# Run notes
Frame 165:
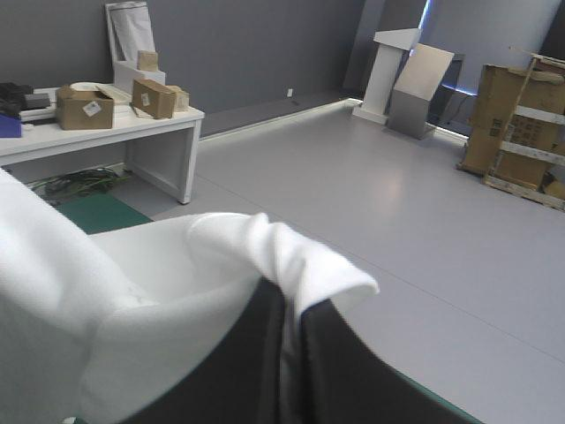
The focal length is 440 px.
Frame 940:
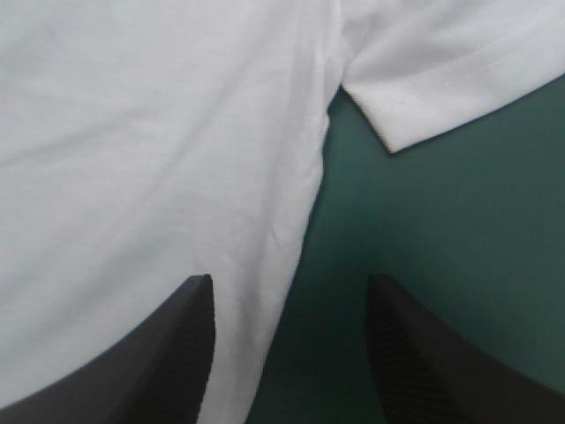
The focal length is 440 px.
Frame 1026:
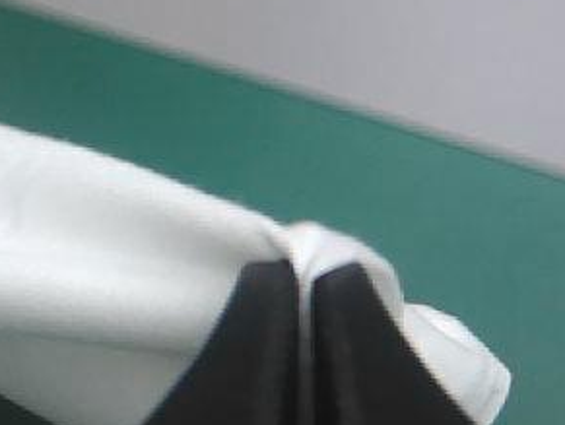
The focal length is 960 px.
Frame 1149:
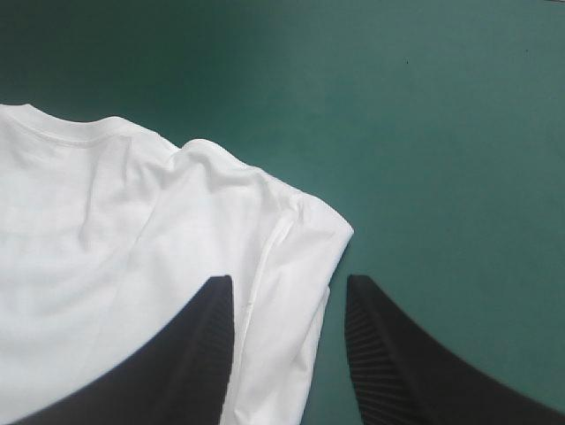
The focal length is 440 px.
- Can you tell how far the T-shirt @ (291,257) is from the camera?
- 0.35 m
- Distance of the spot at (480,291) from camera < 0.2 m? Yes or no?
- No
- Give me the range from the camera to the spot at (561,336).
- 0.34 m
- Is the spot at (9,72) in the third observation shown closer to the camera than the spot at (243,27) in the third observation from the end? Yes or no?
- No
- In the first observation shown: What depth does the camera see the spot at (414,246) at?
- 3.00 m
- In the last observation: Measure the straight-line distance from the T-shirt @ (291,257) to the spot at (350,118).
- 0.18 m
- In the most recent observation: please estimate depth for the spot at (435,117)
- 0.46 m
